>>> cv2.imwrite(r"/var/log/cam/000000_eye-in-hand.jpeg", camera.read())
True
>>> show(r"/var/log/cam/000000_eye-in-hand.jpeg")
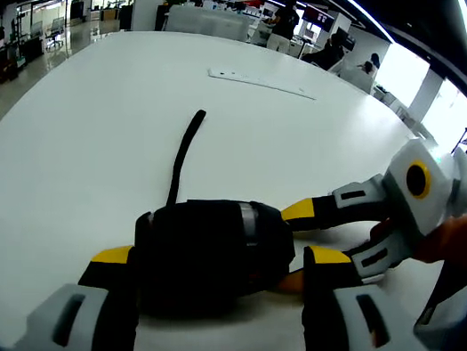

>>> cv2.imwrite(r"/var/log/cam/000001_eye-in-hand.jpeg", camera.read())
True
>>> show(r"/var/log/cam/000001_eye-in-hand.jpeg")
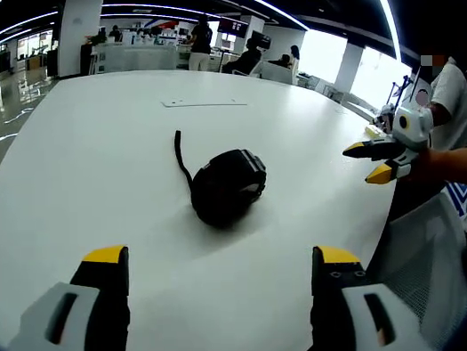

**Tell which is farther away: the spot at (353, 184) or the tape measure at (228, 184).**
It would be the spot at (353, 184).

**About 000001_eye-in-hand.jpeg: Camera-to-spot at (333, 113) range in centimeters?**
105.7 centimeters or so.

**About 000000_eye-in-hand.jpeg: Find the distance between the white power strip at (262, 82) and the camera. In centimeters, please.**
About 42.0 centimeters.

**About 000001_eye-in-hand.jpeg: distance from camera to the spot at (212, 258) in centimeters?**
Maybe 19.0 centimeters.

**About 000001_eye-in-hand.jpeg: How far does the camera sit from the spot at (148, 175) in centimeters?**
Approximately 26.0 centimeters.

